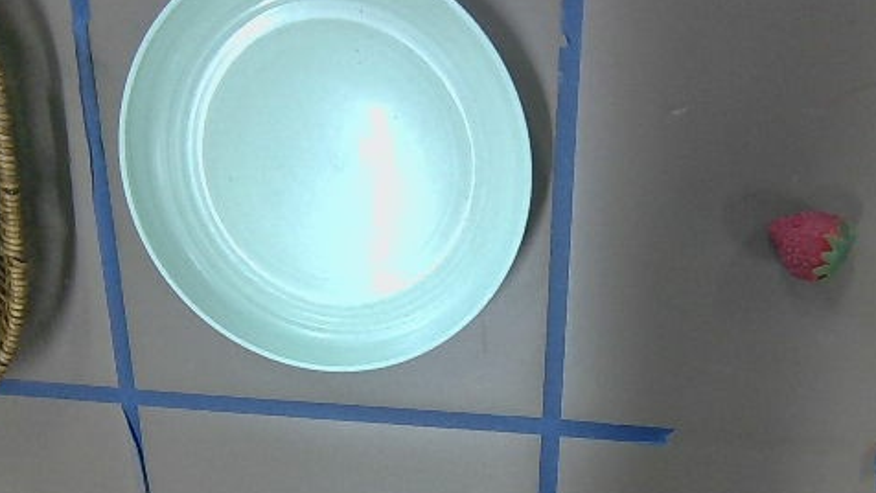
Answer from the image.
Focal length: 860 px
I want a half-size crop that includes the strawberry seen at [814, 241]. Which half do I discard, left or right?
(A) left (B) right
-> (A) left
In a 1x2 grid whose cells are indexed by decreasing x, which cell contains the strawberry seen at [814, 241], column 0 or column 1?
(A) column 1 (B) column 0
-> (B) column 0
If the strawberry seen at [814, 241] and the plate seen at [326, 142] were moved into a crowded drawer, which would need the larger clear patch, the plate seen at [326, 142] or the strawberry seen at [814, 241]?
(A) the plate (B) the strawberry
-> (A) the plate
